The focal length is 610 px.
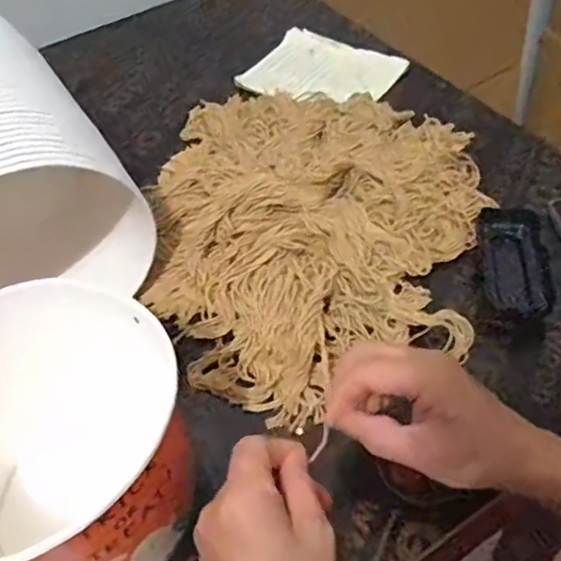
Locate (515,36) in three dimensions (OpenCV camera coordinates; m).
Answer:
(0.517, -0.537, 1.338)

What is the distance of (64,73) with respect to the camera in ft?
2.658

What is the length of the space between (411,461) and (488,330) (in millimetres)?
165

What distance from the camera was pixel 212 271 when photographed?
51.0cm

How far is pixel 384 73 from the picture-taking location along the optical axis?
0.702 m

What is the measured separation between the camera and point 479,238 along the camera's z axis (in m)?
0.518

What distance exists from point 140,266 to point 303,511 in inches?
9.44

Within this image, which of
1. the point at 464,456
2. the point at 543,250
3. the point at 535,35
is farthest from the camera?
the point at 535,35

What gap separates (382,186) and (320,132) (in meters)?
0.105

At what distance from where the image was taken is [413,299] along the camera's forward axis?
473 mm

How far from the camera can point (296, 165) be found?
1.733ft

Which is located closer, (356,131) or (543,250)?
(543,250)

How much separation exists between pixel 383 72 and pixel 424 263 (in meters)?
0.304

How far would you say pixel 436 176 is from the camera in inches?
21.36

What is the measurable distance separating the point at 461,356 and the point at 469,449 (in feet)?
0.410

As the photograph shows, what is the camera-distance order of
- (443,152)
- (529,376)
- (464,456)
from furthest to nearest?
(443,152), (529,376), (464,456)

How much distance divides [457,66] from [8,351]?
4.589ft

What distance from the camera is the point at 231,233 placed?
1.699ft

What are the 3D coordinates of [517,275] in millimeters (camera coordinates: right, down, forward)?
(191, -4, 489)

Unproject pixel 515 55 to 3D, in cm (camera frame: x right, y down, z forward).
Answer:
(52.4, -50.2, 135.5)

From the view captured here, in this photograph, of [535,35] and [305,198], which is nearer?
[305,198]

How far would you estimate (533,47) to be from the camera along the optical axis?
132.9 centimetres
